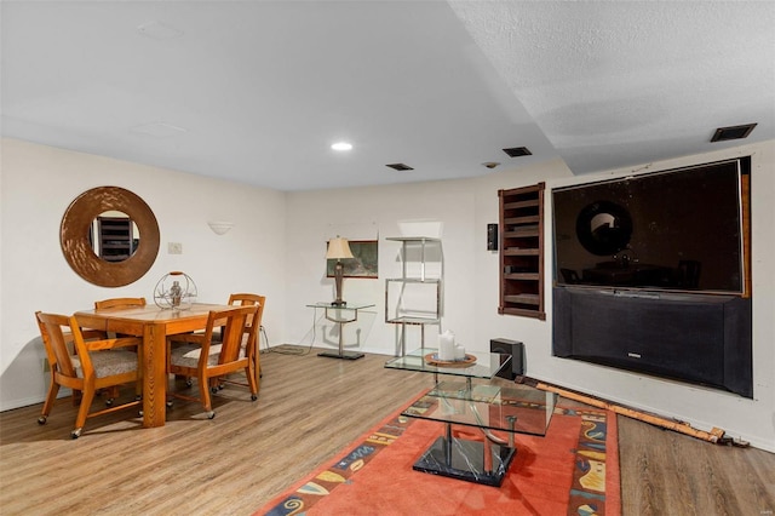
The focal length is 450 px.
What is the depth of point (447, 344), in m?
2.957
